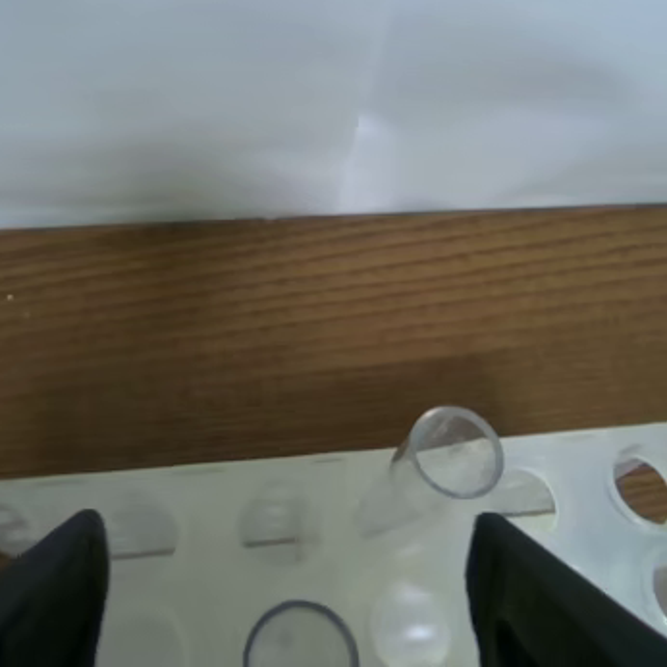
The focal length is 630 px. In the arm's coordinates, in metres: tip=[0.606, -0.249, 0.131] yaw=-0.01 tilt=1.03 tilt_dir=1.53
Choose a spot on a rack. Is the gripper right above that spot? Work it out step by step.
Rack: pixel (201, 529)
Where the gripper would land: (273, 599)
Error right in the image ≈ -0.017 m
Error up in the image ≈ 0.014 m
Image right, in the arm's axes = (cos(yaw), sin(yaw)) = (cos(-0.01), sin(-0.01)) = (1.000, -0.010)
Image up, in the arm's axes = (-sin(yaw), cos(yaw)) = (0.010, 1.000)
Move = error right * image right + error up * image up = -0.017 * (1.000, -0.010) + 0.014 * (0.010, 1.000) = (-0.017, 0.014) m
Goal = tip + move = (0.606, -0.249) + (-0.017, 0.014) = (0.589, -0.235) m
Distance to move = sqrt((-0.017)^2 + 0.014^2) = 0.022 m
Lined up (within 0.02 m)? 0.022 >= 0.02, so no
